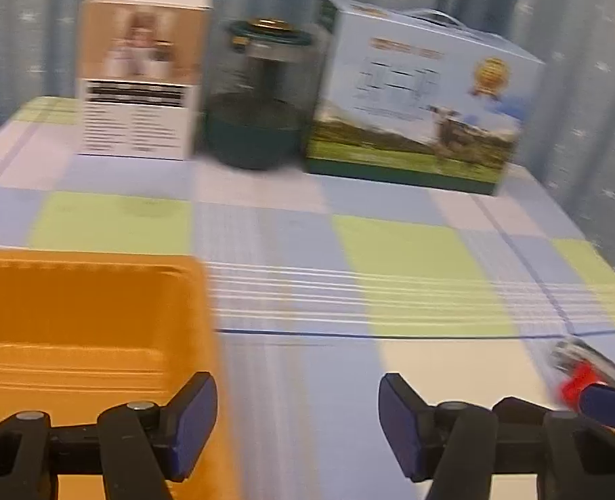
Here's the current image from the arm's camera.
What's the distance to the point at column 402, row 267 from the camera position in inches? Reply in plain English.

About 19 inches from the camera.

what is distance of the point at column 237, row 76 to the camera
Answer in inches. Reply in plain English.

21 inches.

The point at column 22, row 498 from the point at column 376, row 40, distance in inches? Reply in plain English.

22 inches

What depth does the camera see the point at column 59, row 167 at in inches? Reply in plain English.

It's about 20 inches away.

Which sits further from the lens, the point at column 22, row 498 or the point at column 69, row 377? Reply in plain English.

Probably the point at column 69, row 377.

